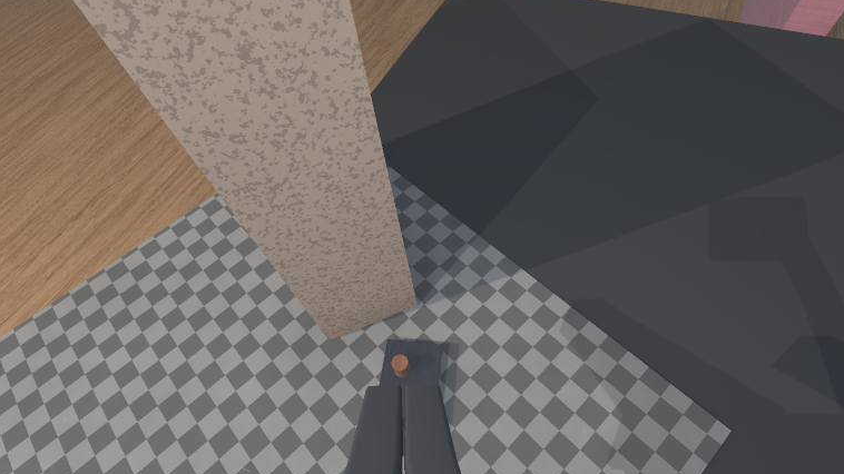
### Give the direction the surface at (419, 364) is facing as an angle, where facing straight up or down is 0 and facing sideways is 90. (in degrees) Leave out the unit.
0

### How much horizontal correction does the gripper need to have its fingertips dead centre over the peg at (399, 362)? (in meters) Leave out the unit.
0.063

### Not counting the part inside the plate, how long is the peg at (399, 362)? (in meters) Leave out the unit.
0.014

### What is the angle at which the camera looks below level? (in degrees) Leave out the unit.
56

